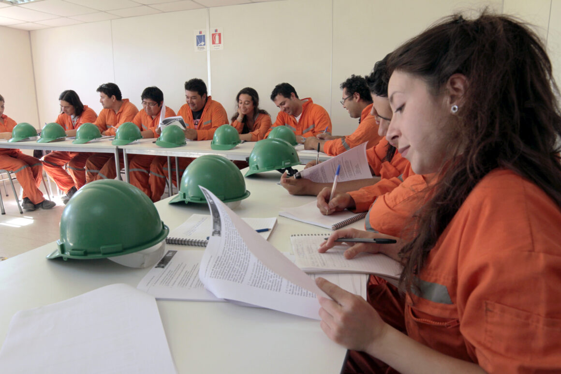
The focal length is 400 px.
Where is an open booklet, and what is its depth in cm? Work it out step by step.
Pixel: (192, 289)
Endpoints: (142, 278), (365, 282)
Span in pixels = sqrt((365 - 142)^2 + (282 - 278)^2) = 223 px
Actual span: about 39.9 cm
Distance = focal length * actual span / span in pixels = 400 * 39.9 / 223 = 71.6 cm
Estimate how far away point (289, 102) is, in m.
3.308
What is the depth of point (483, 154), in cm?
54.0
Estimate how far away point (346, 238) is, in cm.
81.2
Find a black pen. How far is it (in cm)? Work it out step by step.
Pixel: (367, 240)
Endpoints: (325, 238), (396, 241)
Span in pixels = sqrt((396 - 325)^2 + (241 - 238)^2) = 71 px
Actual span: about 14.2 cm
Distance = focal length * actual span / span in pixels = 400 * 14.2 / 71 = 80.0 cm
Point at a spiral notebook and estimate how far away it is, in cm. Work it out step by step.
Pixel: (338, 260)
Endpoints: (292, 248), (400, 271)
Span in pixels = sqrt((400 - 292)^2 + (271 - 248)^2) = 110 px
Actual span: about 21.2 cm
Distance = focal length * actual span / span in pixels = 400 * 21.2 / 110 = 77.1 cm
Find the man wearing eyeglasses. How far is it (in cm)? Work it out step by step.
Pixel: (148, 131)
Endpoints: (143, 191), (154, 87)
Span in pixels = sqrt((154 - 143)^2 + (191 - 87)^2) = 105 px
Actual span: about 89.6 cm
Distance = focal length * actual span / span in pixels = 400 * 89.6 / 105 = 341.3 cm
